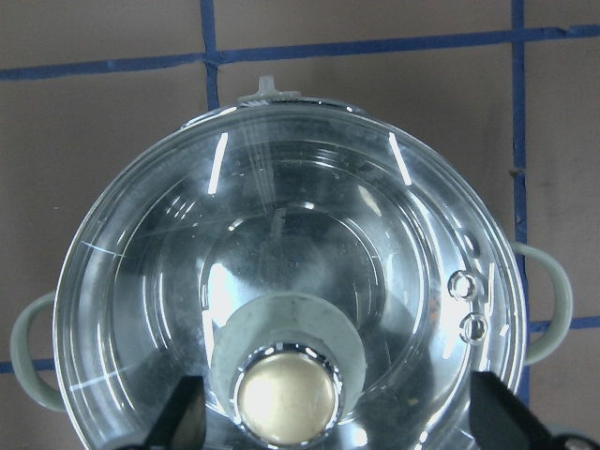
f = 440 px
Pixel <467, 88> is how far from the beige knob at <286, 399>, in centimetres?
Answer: Approximately 28.4 centimetres.
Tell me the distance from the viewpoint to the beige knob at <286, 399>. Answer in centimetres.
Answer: It's roughly 16.5 centimetres from the lens.
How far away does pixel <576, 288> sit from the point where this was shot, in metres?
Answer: 0.364 metres.
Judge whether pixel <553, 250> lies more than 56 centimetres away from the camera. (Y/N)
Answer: N
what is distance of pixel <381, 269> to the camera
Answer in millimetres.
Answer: Pixel <381, 269> sits about 265 millimetres away.
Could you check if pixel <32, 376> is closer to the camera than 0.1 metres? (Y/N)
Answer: N
